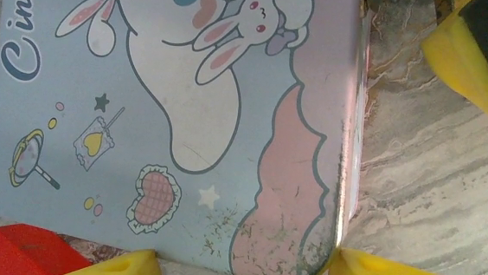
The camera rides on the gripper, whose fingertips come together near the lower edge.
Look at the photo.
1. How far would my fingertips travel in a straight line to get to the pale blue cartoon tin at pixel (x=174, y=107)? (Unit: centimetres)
4.8 centimetres.
